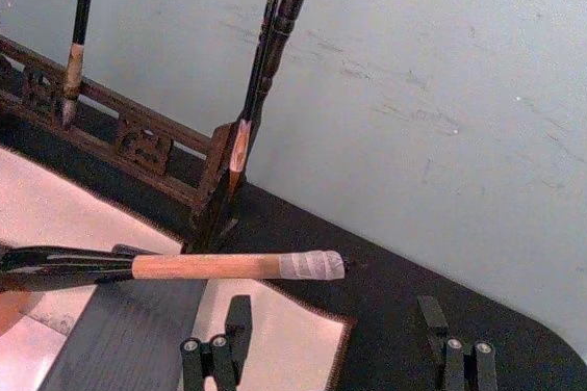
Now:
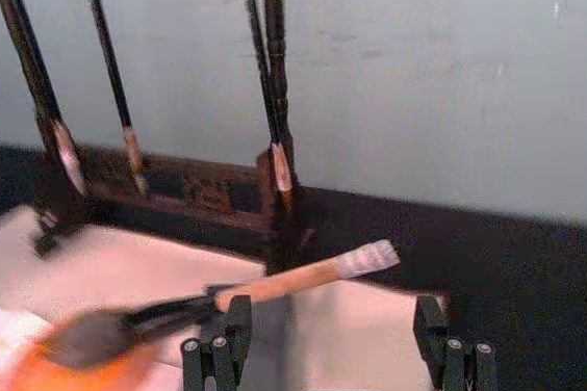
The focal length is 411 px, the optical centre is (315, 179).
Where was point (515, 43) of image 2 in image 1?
[476, 113]
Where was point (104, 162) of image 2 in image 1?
[27, 70]
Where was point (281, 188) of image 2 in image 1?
[232, 168]
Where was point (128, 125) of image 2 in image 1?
[80, 42]
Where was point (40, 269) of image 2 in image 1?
out of view
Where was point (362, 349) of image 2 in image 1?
[259, 355]
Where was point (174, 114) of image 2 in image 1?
[120, 52]
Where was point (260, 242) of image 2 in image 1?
[176, 216]
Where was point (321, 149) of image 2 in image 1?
[264, 144]
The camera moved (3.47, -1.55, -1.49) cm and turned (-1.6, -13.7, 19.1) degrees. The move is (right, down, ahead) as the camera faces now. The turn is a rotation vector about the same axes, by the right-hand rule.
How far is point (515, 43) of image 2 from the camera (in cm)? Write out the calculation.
Match in image 1: (476, 113)
Lens distortion: small
Corrected for the turn = (476, 113) rotated by (1.6, 13.7, -19.1) degrees = (564, 19)
Parallax in x = 564 - 515 = 49 px
Pixels from centre = 564 - 315 = 249 px
Depth = (focal length * move right - pixels from centre * move ahead) / parallax = (411 * 3.47 - 249 * (-1.49)) / 49 = (1426.17 - (-371.01)) / 49 = 1797.18 / 49 = 36.7 cm
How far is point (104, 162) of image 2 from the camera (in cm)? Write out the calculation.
Match in image 1: (27, 70)
Lens distortion: small
Corrected for the turn = (27, 70) rotated by (1.6, 13.7, -19.1) degrees = (134, 146)
Parallax in x = 134 - 104 = 30 px
Pixels from centre = 134 - 315 = -181 px
Depth = (focal length * move right - pixels from centre * move ahead) / parallax = (411 * 3.47 - (-181) * (-1.49)) / 30 = (1426.17 - 269.69) / 30 = 1156.48 / 30 = 38.5 cm
